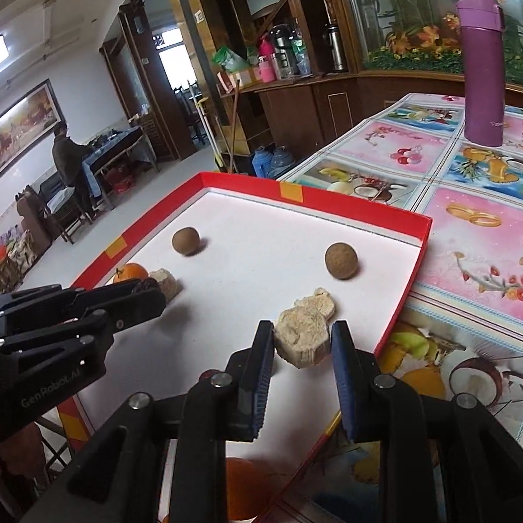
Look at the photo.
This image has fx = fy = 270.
### Can you measure the red-rimmed white tray at 268,233 to the beige chunk at 302,344 in centimetres?
The actual distance between the red-rimmed white tray at 268,233 and the beige chunk at 302,344 is close to 13.4 centimeters.

### Give your best guess for how wide the small brown round fruit at 342,259 is. In centimetres, please.
The small brown round fruit at 342,259 is approximately 2.1 centimeters in width.

### Pick the nearer of the small brown round fruit at 342,259 and the beige chunk at 302,344.
Between the beige chunk at 302,344 and the small brown round fruit at 342,259, the nearer to the camera turns out to be the beige chunk.

